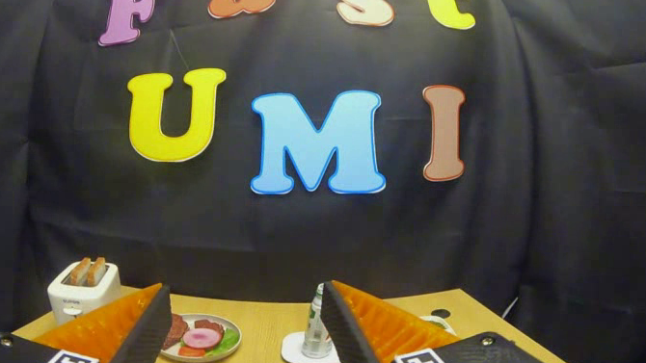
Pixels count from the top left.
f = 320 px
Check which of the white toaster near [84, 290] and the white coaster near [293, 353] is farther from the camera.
white coaster
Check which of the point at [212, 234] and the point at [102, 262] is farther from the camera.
point at [212, 234]
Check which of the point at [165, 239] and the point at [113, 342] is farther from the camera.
point at [165, 239]
